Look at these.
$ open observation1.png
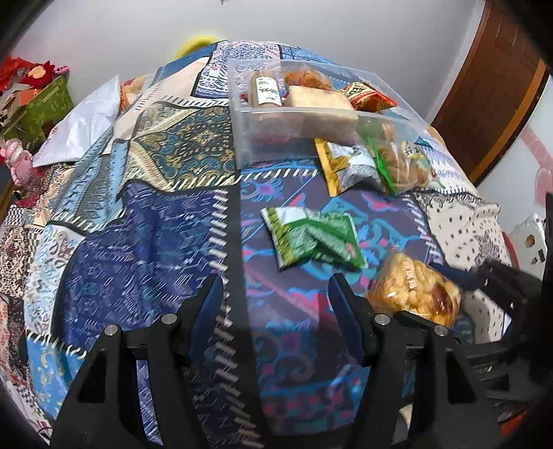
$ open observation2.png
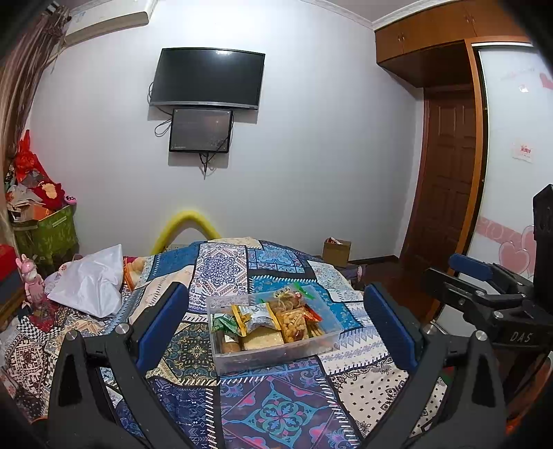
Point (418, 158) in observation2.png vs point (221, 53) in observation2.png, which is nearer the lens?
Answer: point (221, 53) in observation2.png
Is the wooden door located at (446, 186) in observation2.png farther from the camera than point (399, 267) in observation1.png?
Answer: Yes
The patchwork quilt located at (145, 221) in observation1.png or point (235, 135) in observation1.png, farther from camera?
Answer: point (235, 135) in observation1.png
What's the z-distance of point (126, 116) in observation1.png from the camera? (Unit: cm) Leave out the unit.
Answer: 26.1
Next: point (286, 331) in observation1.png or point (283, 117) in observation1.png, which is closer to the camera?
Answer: point (286, 331) in observation1.png
